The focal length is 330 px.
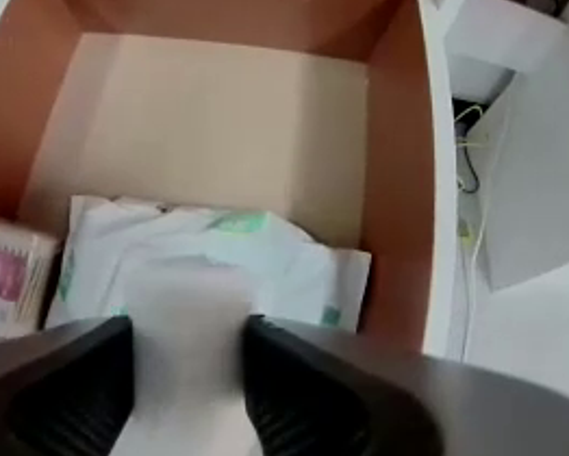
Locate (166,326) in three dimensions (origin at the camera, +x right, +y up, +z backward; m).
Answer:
(-0.035, -0.032, -0.098)

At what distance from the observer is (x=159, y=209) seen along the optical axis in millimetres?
209

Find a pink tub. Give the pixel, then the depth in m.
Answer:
(14, 279), 0.169 m

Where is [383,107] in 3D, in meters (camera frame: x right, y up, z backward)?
(0.075, 0.084, -0.235)

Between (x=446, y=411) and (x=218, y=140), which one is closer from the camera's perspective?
(x=446, y=411)

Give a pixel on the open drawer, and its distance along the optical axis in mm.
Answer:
[224,116], 251 mm

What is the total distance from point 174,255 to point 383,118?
174mm

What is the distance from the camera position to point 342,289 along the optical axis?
0.218 meters

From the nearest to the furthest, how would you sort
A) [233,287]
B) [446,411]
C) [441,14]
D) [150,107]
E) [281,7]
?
[446,411] < [233,287] < [441,14] < [281,7] < [150,107]

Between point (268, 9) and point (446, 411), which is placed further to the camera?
point (268, 9)

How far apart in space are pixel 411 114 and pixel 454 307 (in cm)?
70.7

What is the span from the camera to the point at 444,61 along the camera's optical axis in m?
0.172

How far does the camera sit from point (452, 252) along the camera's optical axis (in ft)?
0.524

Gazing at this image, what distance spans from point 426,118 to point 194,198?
16.5 centimetres

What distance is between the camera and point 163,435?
105 millimetres

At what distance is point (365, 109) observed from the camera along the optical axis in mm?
270

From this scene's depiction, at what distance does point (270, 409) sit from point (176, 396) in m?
0.032

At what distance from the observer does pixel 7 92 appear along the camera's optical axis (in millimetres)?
164

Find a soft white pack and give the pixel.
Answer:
(216, 255)

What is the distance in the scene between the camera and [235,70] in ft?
0.838
